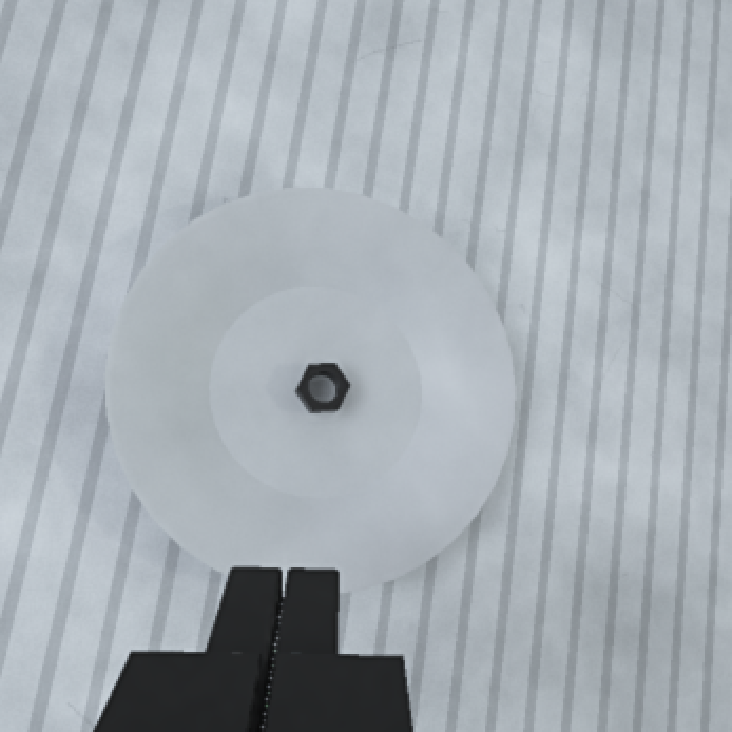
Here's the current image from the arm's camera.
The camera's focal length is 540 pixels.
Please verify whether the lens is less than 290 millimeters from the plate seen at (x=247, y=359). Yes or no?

Yes.

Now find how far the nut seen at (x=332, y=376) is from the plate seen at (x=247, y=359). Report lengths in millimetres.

36 millimeters.

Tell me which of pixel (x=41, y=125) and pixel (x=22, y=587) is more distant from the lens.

Pixel (x=41, y=125).

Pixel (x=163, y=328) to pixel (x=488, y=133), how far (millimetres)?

182 millimeters.

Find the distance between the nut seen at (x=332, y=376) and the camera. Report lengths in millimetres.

223 millimeters.

